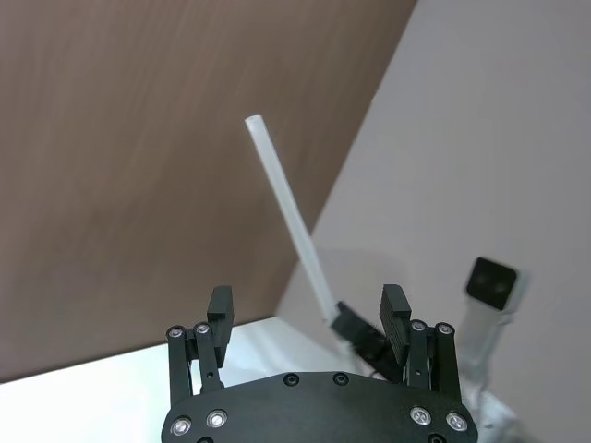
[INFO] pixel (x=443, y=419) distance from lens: 11.2 centimeters
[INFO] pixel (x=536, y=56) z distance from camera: 68.2 centimeters
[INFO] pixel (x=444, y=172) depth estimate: 75.2 centimeters
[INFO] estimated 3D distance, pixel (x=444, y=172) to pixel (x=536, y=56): 26.5 centimeters
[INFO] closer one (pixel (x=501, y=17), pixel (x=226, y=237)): Pixel (x=226, y=237)
